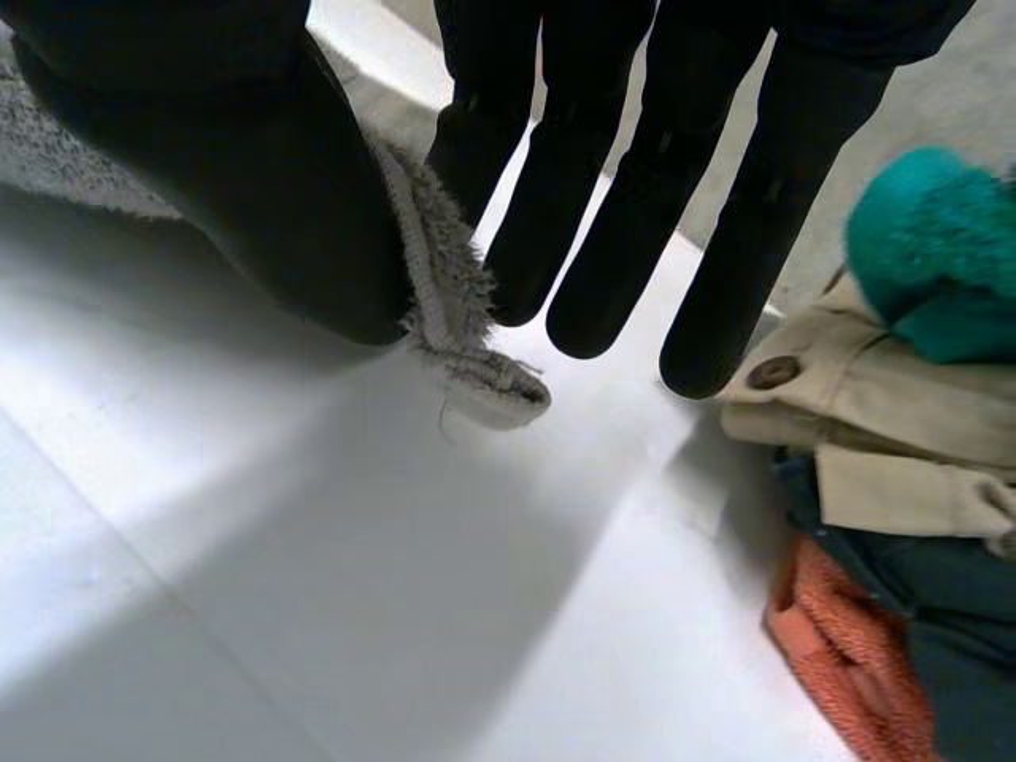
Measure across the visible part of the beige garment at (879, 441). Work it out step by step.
Actual span ≈ 5.9 cm
Edge pixels: (834, 524), (925, 360)
Span in pixels = √((925 − 834)² + (524 − 360)²) = 188 px
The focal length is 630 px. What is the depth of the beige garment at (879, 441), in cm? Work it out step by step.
Depth = focal length × actual span / span in pixels = 630 × 5.9 / 188 = 19.8 cm
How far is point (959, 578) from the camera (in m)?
0.173
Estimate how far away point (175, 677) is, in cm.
12.4
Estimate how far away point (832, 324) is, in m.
0.232
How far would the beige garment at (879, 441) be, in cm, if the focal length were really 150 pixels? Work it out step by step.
Depth = focal length × actual span / span in pixels = 150 × 5.9 / 188 = 4.7 cm
